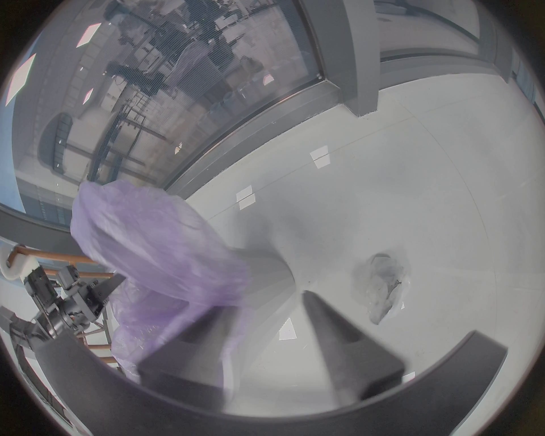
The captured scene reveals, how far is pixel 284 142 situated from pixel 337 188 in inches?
8.05

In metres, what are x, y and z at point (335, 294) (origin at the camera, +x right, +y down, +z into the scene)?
(0.125, 0.148, 0.255)

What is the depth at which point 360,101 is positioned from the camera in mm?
258

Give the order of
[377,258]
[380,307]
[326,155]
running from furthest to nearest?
[326,155]
[377,258]
[380,307]

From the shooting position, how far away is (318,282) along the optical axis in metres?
0.277

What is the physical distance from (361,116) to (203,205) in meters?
0.551

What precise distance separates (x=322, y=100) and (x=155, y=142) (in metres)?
0.549

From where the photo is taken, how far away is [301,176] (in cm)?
34.2

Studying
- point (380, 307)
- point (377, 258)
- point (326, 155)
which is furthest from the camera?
point (326, 155)

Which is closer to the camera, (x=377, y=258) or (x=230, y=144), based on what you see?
(x=377, y=258)

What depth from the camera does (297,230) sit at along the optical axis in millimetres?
319

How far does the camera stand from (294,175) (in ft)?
1.150

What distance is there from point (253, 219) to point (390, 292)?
31.9cm

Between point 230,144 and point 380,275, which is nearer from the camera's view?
point 380,275

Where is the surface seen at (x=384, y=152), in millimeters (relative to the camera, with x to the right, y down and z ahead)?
(254, -150, 264)

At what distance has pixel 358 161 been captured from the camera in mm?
288

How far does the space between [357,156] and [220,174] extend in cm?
41.1

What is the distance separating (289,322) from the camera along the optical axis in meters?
0.280

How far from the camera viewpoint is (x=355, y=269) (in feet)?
0.823

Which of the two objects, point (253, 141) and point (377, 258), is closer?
point (377, 258)

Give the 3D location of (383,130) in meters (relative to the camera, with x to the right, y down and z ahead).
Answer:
(0.272, -0.217, 0.270)

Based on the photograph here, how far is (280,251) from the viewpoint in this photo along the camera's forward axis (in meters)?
0.326

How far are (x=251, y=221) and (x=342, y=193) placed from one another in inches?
8.98
